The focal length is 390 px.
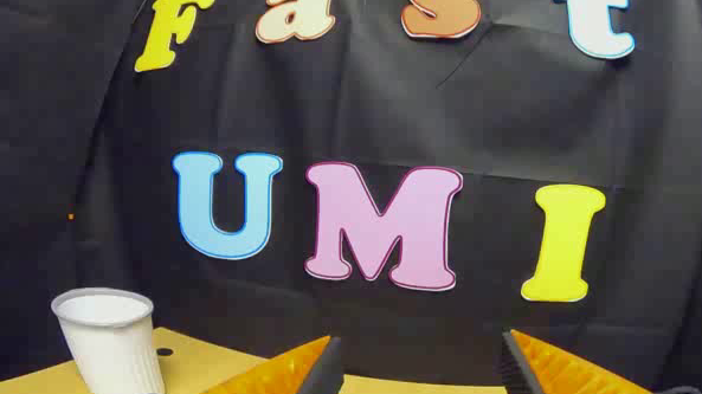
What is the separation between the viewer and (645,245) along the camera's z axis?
651 millimetres

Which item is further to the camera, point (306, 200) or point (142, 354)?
point (306, 200)

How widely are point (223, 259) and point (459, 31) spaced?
2.898ft

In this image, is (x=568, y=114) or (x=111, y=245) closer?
(x=568, y=114)

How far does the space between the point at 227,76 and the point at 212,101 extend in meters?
0.088

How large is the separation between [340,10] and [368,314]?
0.868m

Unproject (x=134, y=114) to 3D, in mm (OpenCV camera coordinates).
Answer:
(-693, -279, 1028)

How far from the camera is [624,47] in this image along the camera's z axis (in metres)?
0.650

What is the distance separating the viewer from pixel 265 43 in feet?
3.066

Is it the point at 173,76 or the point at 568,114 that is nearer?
the point at 568,114

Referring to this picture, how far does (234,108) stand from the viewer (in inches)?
37.80

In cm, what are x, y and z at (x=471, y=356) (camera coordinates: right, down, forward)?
(27.2, 43.9, 79.8)

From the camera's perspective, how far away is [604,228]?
0.693 m

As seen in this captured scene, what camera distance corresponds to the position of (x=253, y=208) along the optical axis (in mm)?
946

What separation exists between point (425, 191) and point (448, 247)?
0.150 metres

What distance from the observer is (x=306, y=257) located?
2.992 feet

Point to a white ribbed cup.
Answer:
(109, 344)

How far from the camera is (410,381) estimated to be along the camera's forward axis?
2.785 ft
